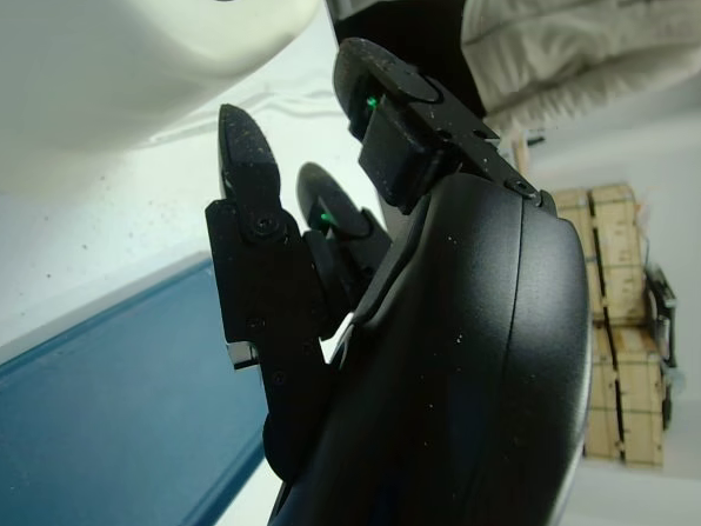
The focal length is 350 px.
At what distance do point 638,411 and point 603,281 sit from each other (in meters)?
0.90

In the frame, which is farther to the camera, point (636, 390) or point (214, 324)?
point (636, 390)

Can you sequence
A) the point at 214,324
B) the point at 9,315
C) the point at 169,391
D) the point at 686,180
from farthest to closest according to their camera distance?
the point at 686,180
the point at 214,324
the point at 169,391
the point at 9,315

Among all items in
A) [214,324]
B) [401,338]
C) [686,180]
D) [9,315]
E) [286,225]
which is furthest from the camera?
[686,180]

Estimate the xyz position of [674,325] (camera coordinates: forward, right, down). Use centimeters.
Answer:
(230.2, 206.6, 39.7)

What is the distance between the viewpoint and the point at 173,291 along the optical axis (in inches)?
9.39

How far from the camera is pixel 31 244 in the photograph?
17.3 centimetres

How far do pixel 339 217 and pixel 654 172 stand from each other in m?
3.04

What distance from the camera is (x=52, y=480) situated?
171 millimetres

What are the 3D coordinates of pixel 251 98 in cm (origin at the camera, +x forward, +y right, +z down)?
(32.4, -9.3, -15.4)

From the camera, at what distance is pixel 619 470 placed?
106.39 inches

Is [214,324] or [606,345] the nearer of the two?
[214,324]

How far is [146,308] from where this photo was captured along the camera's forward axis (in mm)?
221

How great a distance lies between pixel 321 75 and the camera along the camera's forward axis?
17.15 inches

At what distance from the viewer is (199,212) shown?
0.27 m

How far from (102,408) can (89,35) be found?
0.637 ft

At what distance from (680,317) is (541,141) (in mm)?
1527

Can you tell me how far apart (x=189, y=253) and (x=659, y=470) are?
11.779 ft

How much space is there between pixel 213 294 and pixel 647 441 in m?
3.29

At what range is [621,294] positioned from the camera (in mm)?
2389

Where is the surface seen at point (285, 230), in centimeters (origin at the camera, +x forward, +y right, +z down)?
(8.5, -1.6, -0.8)

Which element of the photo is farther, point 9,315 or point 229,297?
point 9,315

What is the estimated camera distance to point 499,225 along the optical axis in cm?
7.3
